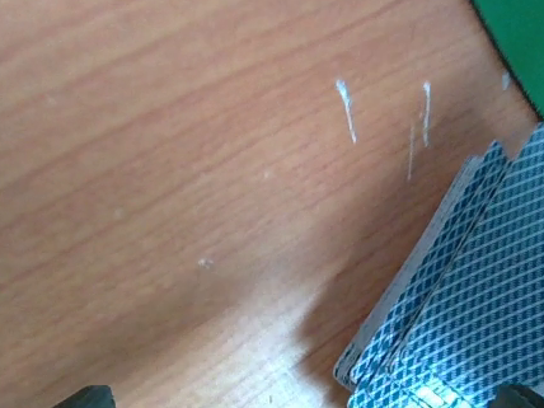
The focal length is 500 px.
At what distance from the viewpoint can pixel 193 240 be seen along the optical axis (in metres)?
0.133

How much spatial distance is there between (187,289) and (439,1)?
0.404ft

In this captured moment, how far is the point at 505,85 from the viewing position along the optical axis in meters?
0.175

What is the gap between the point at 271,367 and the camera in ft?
0.458

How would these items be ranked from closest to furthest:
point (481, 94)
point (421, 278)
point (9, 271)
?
point (9, 271) → point (421, 278) → point (481, 94)

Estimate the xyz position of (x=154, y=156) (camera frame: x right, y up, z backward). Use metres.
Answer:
(-0.030, 0.012, -0.130)

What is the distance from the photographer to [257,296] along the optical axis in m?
0.139

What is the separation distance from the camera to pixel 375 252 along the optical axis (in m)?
0.153

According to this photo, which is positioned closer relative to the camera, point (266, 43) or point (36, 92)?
point (36, 92)

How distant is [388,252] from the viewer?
15.5 cm

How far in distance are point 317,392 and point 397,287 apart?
0.129 feet

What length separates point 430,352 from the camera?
137 millimetres

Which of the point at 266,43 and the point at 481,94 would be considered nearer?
the point at 266,43

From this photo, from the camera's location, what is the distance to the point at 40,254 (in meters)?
0.120

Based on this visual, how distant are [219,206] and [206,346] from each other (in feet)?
0.124

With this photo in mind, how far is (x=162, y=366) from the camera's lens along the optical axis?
12.9cm

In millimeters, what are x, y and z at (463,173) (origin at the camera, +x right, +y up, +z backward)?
(60, 9, -153)

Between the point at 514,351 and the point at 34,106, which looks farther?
the point at 514,351

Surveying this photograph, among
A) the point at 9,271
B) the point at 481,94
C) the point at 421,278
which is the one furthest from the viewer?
the point at 481,94

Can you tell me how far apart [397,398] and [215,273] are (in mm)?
61

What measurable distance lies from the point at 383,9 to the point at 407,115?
3.3cm

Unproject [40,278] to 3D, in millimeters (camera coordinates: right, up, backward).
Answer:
(-55, -18, -119)

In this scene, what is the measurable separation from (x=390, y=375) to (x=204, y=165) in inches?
3.01
